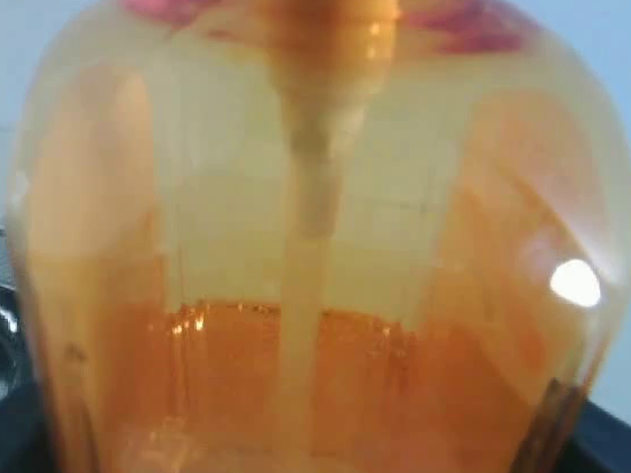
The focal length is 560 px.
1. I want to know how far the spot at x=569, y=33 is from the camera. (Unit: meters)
0.409
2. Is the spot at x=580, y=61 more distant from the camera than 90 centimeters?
No
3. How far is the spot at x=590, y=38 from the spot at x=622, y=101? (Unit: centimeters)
5.6
